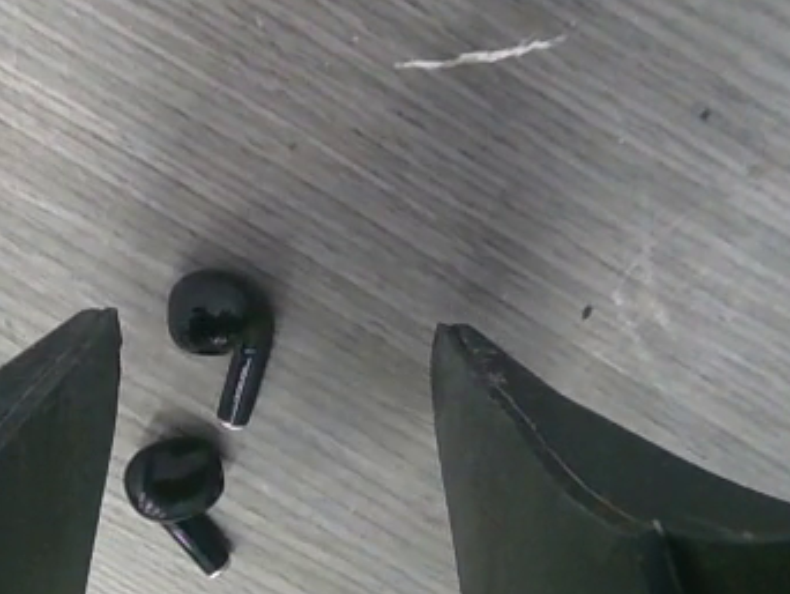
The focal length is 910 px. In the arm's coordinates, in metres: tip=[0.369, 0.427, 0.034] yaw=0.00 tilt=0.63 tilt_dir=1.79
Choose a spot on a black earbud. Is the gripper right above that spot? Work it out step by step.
Black earbud: at (220, 313)
Spot straight below the gripper: (282, 322)
Gap right in the image ≈ -0.009 m
Gap up in the image ≈ 0.004 m
Image right, in the arm's axes = (cos(yaw), sin(yaw)) = (cos(0.00), sin(0.00)) = (1.000, 0.000)
Image up, in the arm's axes = (-sin(yaw), cos(yaw)) = (0.000, 1.000)
Move = gap right × image right + gap up × image up = -0.009 × (1.000, 0.000) + 0.004 × (0.000, 1.000) = (-0.009, 0.004) m
Target = tip + move = (0.369, 0.427) + (-0.009, 0.004) = (0.360, 0.431) m
Length of the move = √((-0.009)² + 0.004²) = 0.010 m
Lined up (within 0.02 m)? 0.010 < 0.02, so yes
